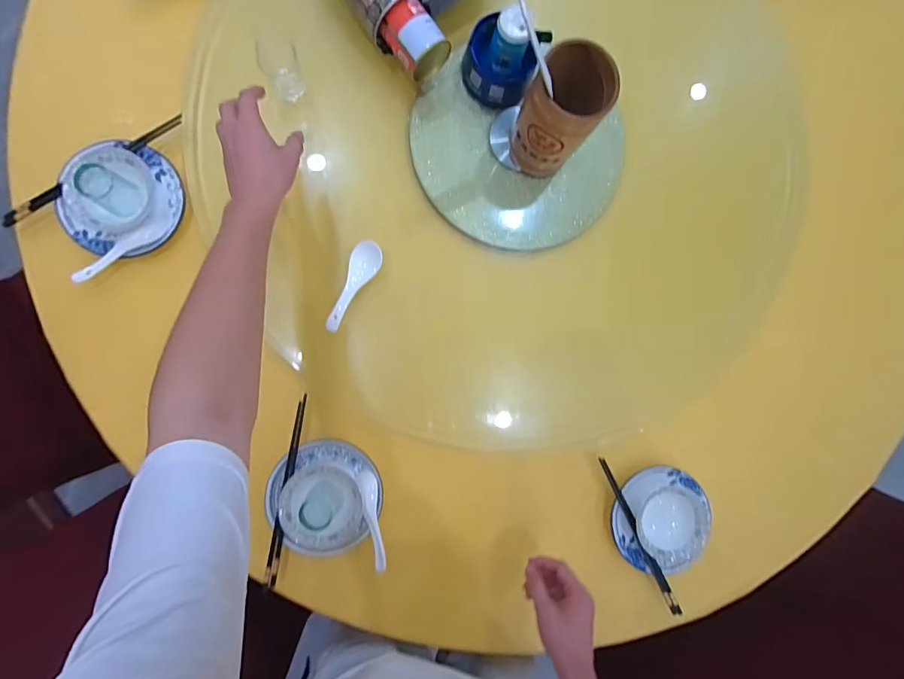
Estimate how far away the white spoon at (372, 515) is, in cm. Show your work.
Opposite edges: (366, 471), (378, 572)
Real size parallel to the image plane ≈ 14.5 cm
Apparent size = √((378 - 366)² + (572 - 471)²) = 102 px
Focal length ≈ 440 px
Distance from the camera = focal length × real size / apparent size = 440 × 14.5 / 102 = 62.5 cm
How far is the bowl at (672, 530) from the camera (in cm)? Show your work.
Opposite edges: (670, 488), (670, 573)
Real size parallel to the image plane ≈ 13.0 cm
Apparent size = 573 - 488 = 85 px
Distance from the camera = focal length × real size / apparent size = 440 × 13.0 / 85 = 67.3 cm
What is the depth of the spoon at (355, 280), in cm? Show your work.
Opposite edges: (370, 240), (337, 331)
Real size parallel to the image plane ≈ 13.4 cm
Apparent size = √((370 - 337)² + (331 - 240)²) = 97 px
Distance from the camera = focal length × real size / apparent size = 440 × 13.4 / 97 = 60.8 cm
